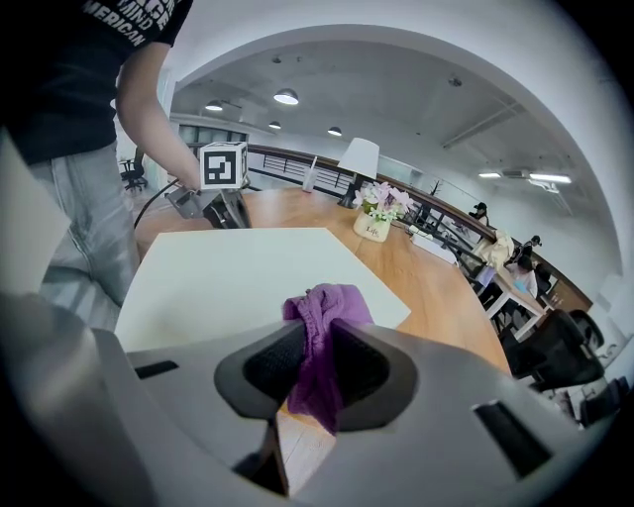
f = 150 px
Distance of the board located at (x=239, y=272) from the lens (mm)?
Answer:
Looks like 168 millimetres.
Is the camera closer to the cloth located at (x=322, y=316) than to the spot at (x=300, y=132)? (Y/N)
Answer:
Y
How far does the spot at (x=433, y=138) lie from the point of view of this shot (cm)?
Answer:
Its depth is about 346.3 centimetres.
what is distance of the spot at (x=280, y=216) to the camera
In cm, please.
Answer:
Looks like 48.8 centimetres.
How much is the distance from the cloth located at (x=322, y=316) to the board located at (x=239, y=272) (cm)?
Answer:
That's roughly 11.9 centimetres.
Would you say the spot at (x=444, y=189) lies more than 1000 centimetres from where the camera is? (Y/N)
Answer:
N
